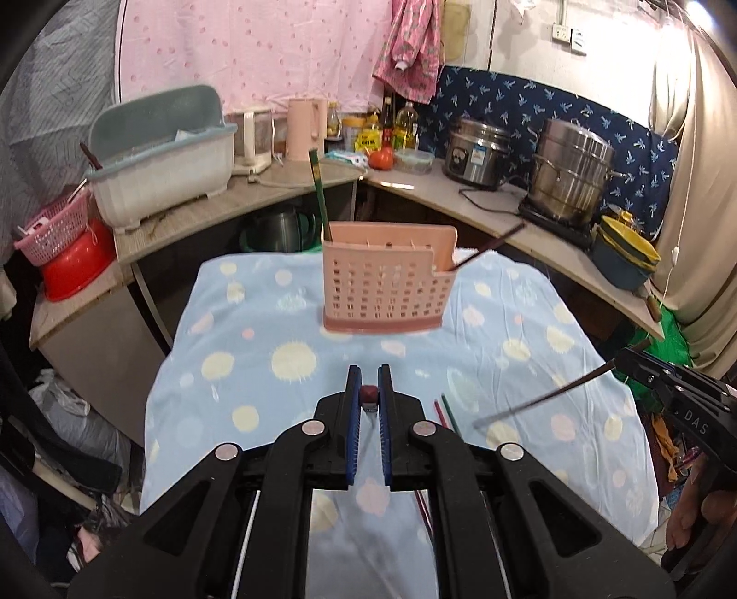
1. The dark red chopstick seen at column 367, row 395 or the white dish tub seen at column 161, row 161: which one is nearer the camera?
the dark red chopstick
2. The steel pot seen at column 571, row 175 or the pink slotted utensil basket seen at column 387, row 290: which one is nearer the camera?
the pink slotted utensil basket
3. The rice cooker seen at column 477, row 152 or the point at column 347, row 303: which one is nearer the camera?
the point at column 347, row 303
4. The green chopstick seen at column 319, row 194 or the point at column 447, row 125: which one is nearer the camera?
the green chopstick seen at column 319, row 194
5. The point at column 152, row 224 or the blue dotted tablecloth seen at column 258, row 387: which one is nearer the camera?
the blue dotted tablecloth seen at column 258, row 387
